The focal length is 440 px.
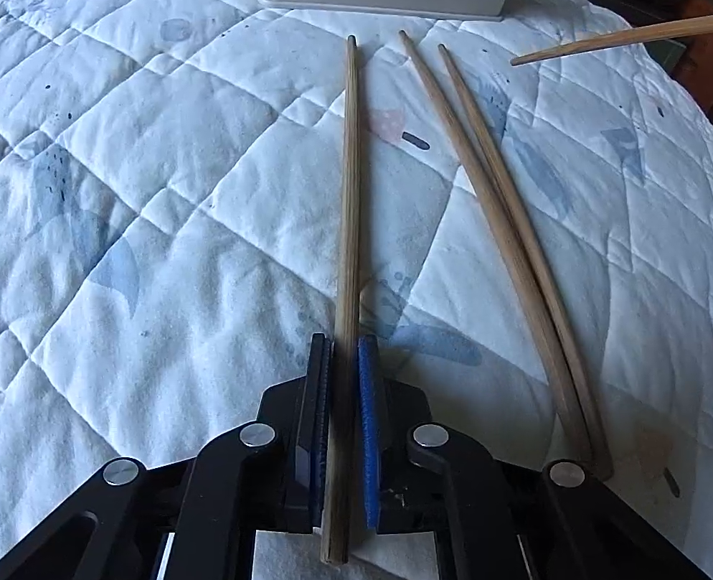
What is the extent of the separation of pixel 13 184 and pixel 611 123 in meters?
0.334

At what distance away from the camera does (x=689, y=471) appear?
0.131m

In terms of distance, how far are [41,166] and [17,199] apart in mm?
18

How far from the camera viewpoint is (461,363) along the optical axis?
0.449 ft

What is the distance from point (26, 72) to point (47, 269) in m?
0.132

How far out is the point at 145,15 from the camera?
201 mm

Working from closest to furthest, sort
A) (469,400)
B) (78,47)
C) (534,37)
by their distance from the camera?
(469,400) < (78,47) < (534,37)

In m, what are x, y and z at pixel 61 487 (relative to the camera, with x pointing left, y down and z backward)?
(0.079, 0.057, -0.092)

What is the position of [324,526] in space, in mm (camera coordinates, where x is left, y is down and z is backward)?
(8, 62, -103)

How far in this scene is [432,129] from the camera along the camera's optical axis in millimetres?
193

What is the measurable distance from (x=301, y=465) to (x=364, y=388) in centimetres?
2.8

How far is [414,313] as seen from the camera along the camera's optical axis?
143mm

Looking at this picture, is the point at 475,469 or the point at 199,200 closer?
the point at 475,469

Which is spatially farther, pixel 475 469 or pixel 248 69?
pixel 248 69

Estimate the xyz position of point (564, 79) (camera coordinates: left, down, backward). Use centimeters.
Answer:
(-14.8, -14.3, -26.0)

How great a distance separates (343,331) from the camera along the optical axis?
130 millimetres

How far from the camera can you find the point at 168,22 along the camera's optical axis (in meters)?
0.199

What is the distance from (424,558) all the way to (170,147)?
6.53 inches

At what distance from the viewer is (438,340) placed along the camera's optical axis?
0.459ft

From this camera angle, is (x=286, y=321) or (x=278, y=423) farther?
(x=286, y=321)

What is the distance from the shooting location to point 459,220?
0.167m

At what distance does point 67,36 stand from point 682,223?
376 mm

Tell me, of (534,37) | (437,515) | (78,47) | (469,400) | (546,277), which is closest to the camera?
(437,515)
